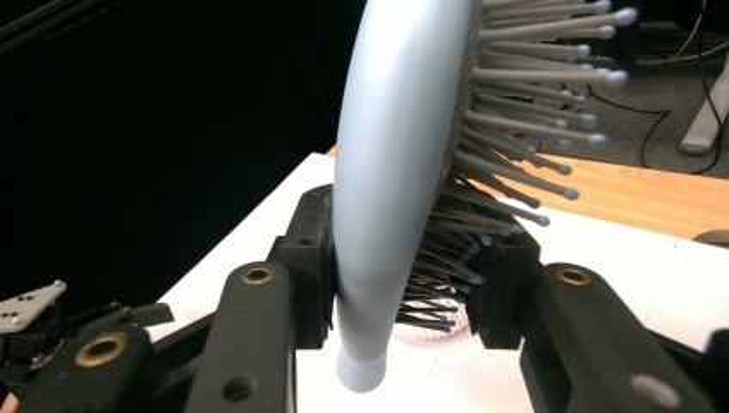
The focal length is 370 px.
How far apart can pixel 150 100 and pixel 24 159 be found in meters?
0.309

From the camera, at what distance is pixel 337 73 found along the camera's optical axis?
1471 mm

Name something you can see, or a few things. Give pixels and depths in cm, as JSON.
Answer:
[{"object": "brush", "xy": [391, 172], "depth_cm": 6.1}]

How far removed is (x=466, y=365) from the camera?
12.05 inches

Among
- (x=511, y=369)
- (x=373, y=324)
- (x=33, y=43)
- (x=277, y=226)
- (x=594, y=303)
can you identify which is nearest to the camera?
(x=594, y=303)

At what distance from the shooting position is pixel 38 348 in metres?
0.330

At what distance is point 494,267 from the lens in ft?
0.263

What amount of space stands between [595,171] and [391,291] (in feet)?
1.396

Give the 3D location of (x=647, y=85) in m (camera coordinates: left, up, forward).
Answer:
(-1.090, 0.469, 1.418)

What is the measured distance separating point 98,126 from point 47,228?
0.275 meters

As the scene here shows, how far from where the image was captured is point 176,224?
111.1cm

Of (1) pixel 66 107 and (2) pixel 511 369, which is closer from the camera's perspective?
(2) pixel 511 369

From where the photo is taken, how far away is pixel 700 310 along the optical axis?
0.268 meters

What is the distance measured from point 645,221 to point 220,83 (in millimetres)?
1125

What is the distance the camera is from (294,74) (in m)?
1.330

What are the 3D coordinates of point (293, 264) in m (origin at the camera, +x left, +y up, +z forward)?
(0.014, -0.012, 0.077)

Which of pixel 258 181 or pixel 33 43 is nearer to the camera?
pixel 33 43

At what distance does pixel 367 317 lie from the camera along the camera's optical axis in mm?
85
